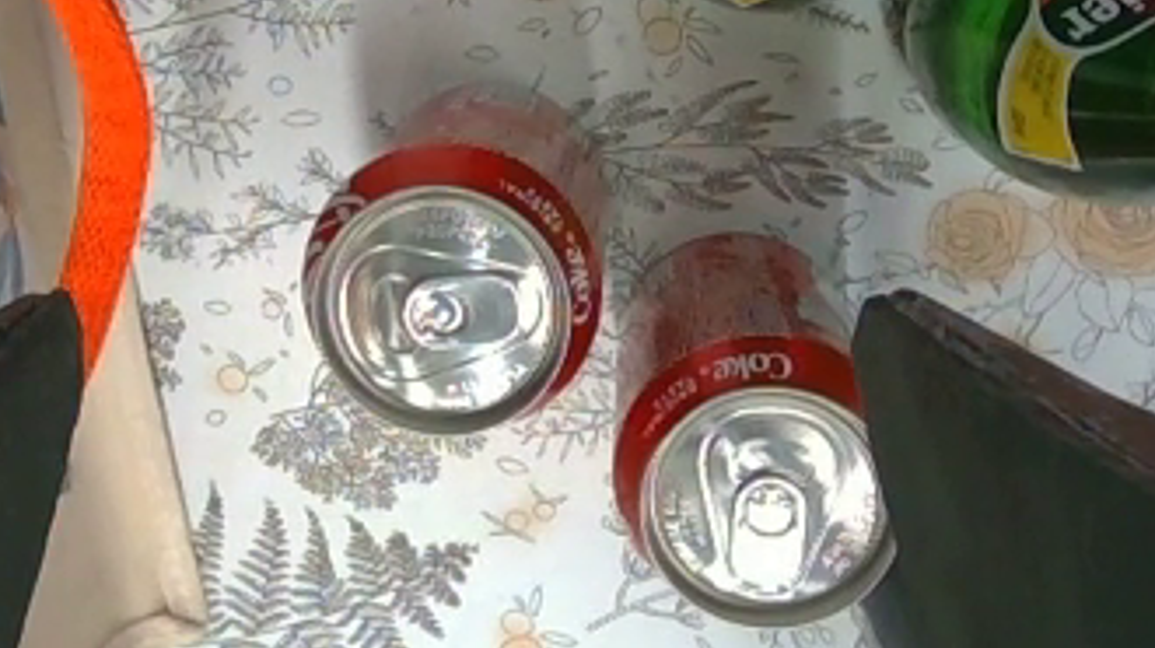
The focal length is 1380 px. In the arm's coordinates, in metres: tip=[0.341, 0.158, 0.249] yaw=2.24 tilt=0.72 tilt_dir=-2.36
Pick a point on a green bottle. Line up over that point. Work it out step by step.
Green bottle: at (1097, 40)
Going straight down, the gripper lands at: (569, 74)
Gap right in the image ≈ 0.102 m
Gap up in the image ≈ 0.020 m
Image right, in the arm's axes = (cos(yaw), sin(yaw)) = (cos(2.24), sin(2.24)) = (-0.620, 0.784)
Image up, in the arm's axes = (-sin(yaw), cos(yaw)) = (-0.784, -0.620)
Move = gap right × image right + gap up × image up = 0.102 × (-0.620, 0.784) + 0.020 × (-0.784, -0.620) = (-0.079, 0.068) m
Goal = tip + move = (0.341, 0.158) + (-0.079, 0.068) = (0.262, 0.226) m
Length of the move = √((-0.079)² + 0.068²) = 0.104 m
Lined up before the move (within 0.02 m)? 0.104 ≥ 0.02, so no
